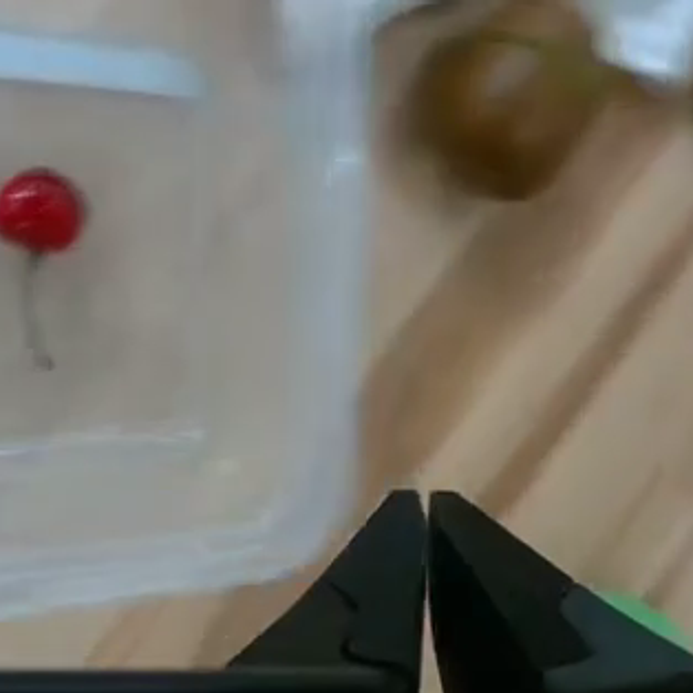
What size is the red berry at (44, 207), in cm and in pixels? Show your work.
Physical span: about 2.2 cm
Edges: (11, 241), (69, 183)
Span in the image = sqrt((69 - 11)^2 + (241 - 183)^2) = 82 px
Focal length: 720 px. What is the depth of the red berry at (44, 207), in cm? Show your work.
Distance from the camera = focal length * physical span / span in the image = 720 * 2.2 / 82 = 19.3 cm
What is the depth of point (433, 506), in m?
0.10
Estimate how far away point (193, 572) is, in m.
0.24
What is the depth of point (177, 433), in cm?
23.4
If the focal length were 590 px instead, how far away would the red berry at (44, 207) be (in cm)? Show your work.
Distance from the camera = focal length * physical span / span in the image = 590 * 2.2 / 82 = 15.8 cm
